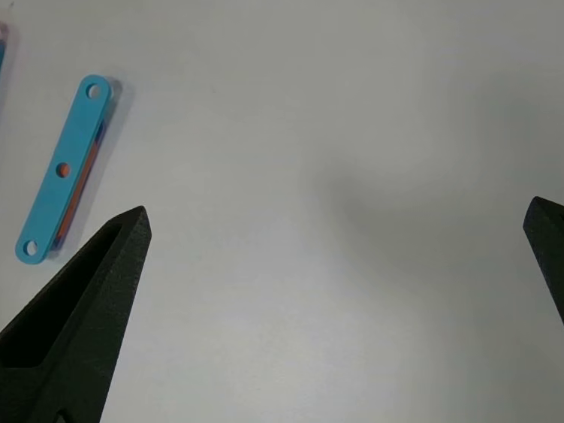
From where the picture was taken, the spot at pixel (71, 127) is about 0.30 metres away.
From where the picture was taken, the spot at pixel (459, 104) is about 0.26 metres away.
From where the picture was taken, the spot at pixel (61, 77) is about 0.32 metres away.
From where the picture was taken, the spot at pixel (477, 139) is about 0.26 metres away.
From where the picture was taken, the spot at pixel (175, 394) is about 0.28 metres away.
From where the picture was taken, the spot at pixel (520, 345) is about 0.24 metres away.
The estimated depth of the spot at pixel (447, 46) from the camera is 0.27 metres.
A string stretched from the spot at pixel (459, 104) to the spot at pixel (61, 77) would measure 0.24 metres.
